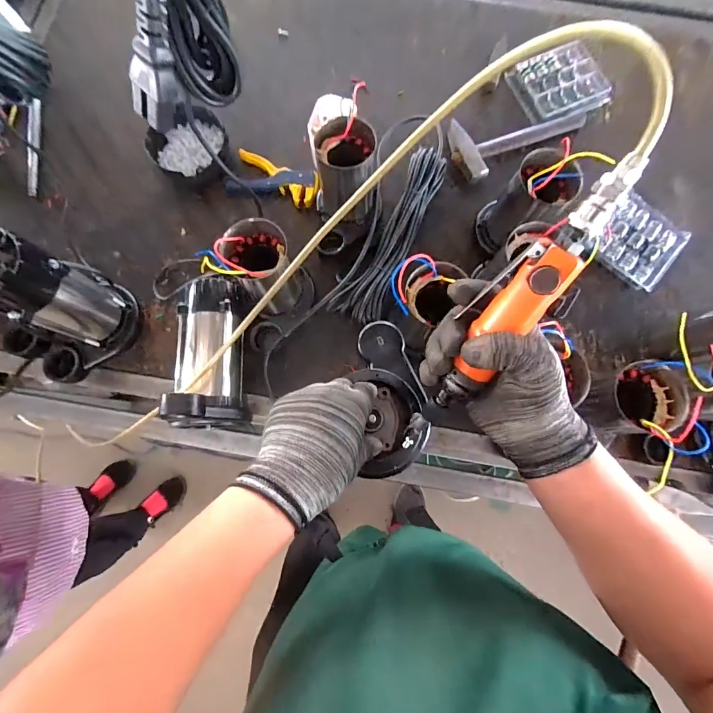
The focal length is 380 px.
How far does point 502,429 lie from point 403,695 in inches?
7.65

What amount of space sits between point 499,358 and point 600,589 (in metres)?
0.237

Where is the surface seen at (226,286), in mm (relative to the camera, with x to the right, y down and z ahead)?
(-206, -112, 604)

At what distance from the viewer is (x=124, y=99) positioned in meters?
0.714

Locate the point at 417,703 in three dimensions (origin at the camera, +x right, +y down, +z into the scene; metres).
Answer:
(0.037, 0.212, 0.232)

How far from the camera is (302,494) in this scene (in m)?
0.294

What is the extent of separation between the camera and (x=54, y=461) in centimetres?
126.6

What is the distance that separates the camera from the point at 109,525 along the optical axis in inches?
51.69

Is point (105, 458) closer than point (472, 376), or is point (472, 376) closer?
point (472, 376)

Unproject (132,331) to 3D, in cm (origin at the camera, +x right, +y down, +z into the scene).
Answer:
(-37.0, -4.1, 63.0)

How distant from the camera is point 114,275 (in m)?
0.694

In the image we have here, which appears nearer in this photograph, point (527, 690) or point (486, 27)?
point (527, 690)

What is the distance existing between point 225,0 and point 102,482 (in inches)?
55.59

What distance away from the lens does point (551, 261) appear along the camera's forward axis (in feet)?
0.862

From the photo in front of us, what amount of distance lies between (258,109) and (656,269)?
0.818 metres

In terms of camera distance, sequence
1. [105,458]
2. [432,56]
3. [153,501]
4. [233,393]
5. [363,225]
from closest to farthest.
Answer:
[233,393] < [363,225] < [432,56] < [153,501] < [105,458]

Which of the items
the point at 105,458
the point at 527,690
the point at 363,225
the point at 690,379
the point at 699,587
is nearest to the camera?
the point at 527,690

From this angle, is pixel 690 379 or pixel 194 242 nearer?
pixel 690 379

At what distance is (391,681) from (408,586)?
0.074 metres

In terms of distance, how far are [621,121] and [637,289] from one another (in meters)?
0.395

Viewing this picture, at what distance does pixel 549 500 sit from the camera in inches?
13.30

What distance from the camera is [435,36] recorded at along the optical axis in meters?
0.803

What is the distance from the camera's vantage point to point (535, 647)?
0.279 metres
